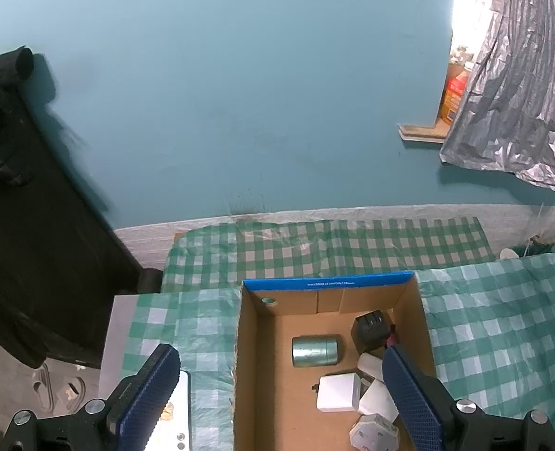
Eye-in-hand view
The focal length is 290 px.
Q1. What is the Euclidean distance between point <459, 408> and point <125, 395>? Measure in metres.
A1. about 0.107m

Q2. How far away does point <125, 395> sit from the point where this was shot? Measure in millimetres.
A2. about 71mm

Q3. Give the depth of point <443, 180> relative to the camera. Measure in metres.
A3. about 0.830m

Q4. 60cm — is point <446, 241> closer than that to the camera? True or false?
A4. false

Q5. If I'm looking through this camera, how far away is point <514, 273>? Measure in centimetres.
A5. about 42.8cm

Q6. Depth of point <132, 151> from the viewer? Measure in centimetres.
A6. about 74.7cm

